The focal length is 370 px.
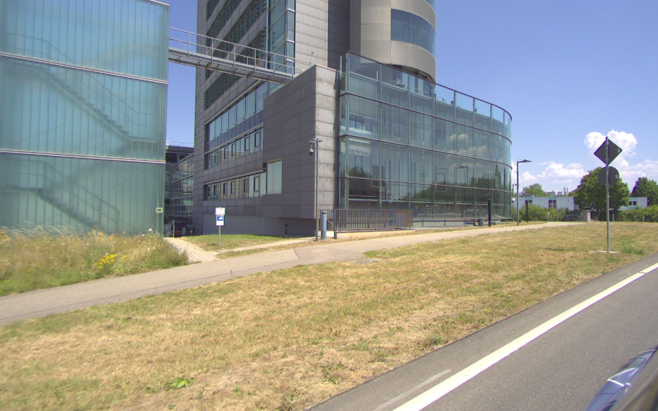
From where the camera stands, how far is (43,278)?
392 inches

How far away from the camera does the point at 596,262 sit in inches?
350

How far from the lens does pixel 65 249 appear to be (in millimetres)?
11238

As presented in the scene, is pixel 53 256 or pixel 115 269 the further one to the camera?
pixel 53 256

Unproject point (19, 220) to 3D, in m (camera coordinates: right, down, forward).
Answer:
(-11.46, 0.55, 13.57)

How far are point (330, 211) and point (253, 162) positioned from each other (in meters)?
13.1

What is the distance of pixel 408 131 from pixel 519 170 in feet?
33.0

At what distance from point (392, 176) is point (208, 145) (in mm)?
28856

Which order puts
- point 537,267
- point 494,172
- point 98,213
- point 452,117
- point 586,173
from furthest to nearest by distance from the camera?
point 586,173 → point 494,172 → point 452,117 → point 98,213 → point 537,267

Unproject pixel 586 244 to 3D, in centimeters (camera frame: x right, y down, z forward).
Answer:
(876, 128, 1292)

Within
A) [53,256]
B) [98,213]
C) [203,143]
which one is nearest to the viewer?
[53,256]

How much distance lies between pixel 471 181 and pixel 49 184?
25.0m

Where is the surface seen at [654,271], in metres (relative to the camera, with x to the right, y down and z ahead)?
(6.74, 1.32, 7.92)

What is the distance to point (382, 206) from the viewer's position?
22375 millimetres

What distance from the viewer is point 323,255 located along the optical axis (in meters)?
12.6

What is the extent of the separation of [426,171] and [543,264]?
15.1 metres

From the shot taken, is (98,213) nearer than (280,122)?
Yes

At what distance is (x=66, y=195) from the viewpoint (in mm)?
14320

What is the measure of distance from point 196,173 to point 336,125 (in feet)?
104

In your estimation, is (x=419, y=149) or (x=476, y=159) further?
(x=476, y=159)

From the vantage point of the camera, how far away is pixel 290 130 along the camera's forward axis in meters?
21.6

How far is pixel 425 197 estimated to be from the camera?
961 inches

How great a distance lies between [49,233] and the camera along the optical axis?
45.8ft
